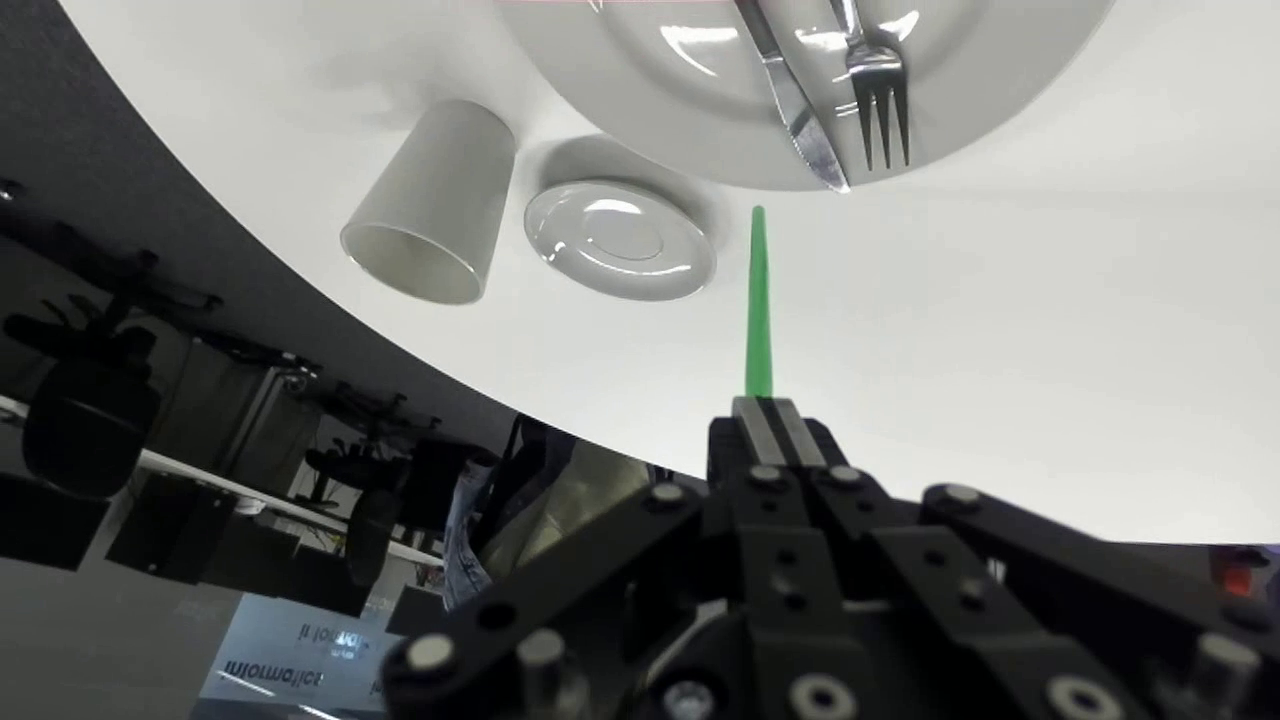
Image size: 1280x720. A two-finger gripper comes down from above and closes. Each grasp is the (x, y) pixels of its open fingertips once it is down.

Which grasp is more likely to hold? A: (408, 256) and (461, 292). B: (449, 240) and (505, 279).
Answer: B

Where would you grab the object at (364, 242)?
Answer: [[378, 168], [512, 251]]

